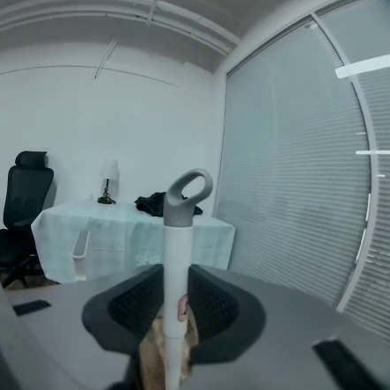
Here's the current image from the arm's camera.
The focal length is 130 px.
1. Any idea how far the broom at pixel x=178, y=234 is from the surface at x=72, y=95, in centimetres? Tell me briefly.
Going straight from the broom at pixel x=178, y=234 to the surface at x=72, y=95 covers 167.0cm.
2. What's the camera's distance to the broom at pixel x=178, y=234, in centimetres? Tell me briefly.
The depth of the broom at pixel x=178, y=234 is 9.8cm.
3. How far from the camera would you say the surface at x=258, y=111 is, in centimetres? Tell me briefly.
Along the camera's viewing axis, the surface at x=258, y=111 is 88.8cm out.
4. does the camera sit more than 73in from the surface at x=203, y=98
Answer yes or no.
no
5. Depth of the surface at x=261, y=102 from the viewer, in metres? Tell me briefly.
The surface at x=261, y=102 lies at roughly 0.866m from the camera.
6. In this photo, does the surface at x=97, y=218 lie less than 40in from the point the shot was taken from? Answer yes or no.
yes
